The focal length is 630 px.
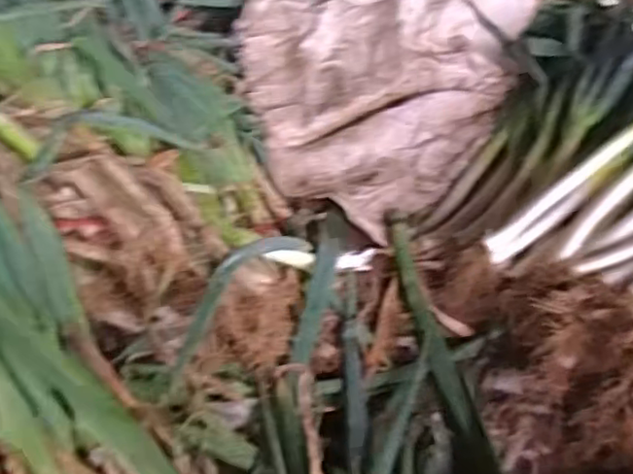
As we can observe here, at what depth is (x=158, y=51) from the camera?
98.1 centimetres

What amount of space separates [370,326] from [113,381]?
386 millimetres

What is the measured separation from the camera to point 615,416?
0.77 metres

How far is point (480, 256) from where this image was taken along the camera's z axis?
935mm

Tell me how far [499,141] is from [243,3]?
614 mm

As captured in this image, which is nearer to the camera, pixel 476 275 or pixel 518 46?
pixel 476 275

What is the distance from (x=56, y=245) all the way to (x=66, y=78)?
238 millimetres

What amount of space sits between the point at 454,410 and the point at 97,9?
773 mm

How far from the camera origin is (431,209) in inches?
45.38

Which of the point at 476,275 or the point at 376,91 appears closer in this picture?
the point at 476,275

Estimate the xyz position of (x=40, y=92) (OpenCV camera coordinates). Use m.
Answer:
(-0.337, -0.176, 0.798)

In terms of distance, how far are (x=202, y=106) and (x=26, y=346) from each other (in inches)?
17.72

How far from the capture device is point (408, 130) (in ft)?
4.02

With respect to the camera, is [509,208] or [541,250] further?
[509,208]

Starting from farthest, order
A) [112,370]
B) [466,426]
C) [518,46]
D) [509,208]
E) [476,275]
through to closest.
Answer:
[518,46], [509,208], [476,275], [466,426], [112,370]

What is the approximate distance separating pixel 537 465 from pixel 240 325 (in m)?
0.45

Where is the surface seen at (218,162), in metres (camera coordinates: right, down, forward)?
(-0.145, -0.111, 0.958)

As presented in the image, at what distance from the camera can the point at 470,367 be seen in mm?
905

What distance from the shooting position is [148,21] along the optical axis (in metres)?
1.07

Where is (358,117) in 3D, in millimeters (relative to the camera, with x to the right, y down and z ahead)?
(85, -235, 1243)

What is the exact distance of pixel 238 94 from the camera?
115.3 centimetres

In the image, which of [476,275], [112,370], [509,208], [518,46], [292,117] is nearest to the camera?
[112,370]

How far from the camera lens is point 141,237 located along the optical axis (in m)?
0.68
